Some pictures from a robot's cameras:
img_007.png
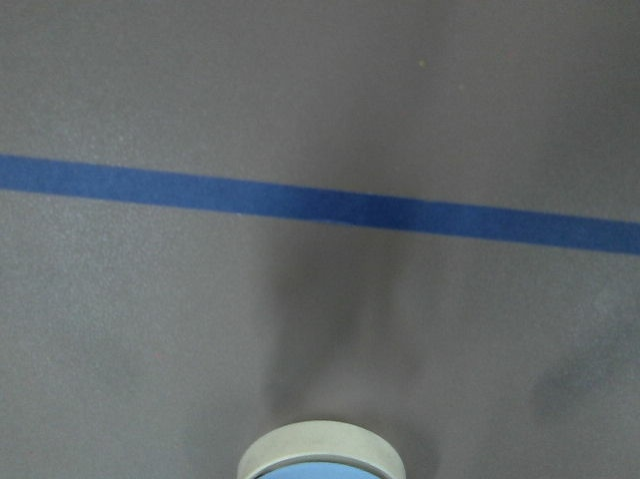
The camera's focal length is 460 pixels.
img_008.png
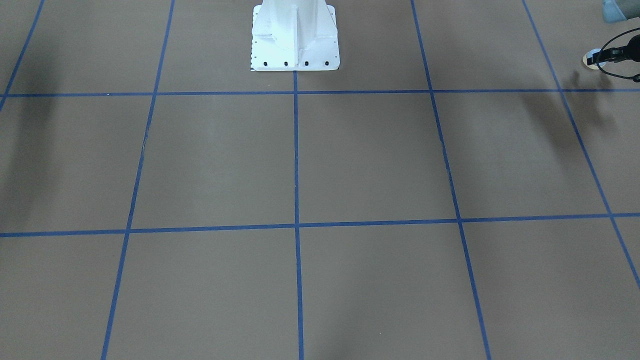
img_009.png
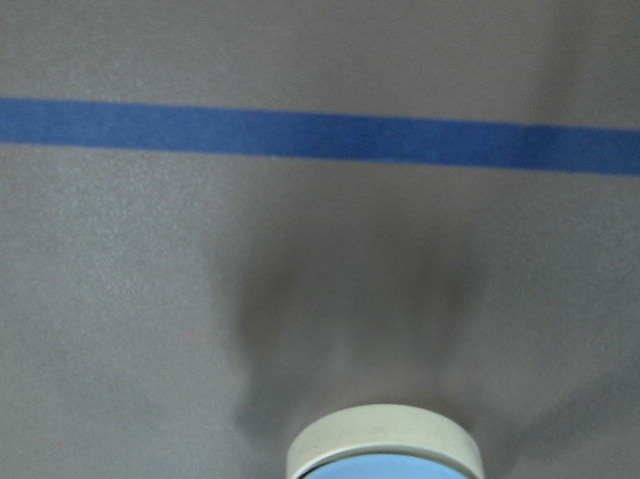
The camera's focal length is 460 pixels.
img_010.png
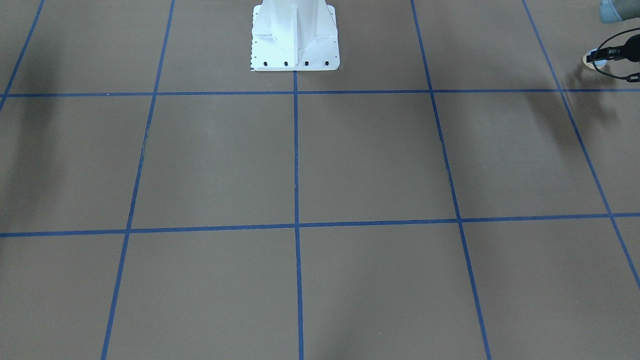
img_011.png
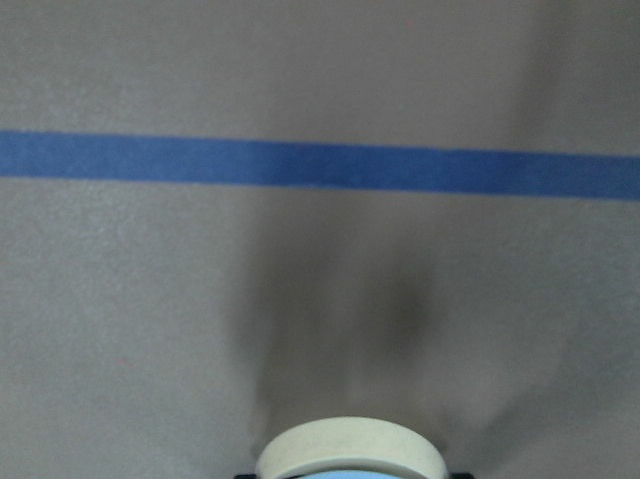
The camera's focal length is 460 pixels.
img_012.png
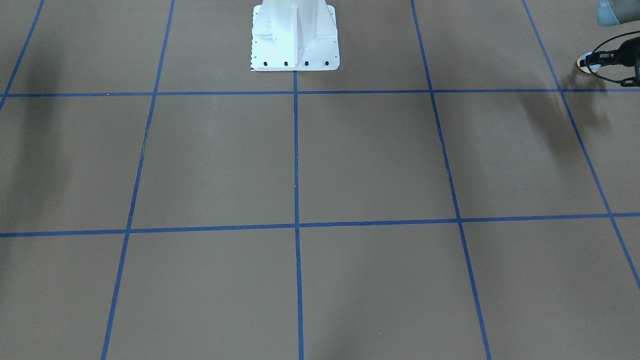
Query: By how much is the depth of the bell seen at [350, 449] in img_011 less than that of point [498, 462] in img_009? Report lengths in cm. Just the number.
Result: 2.3
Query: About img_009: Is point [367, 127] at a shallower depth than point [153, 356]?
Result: yep
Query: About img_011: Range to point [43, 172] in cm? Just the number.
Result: 11.0
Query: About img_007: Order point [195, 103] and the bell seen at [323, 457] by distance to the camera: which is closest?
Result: point [195, 103]
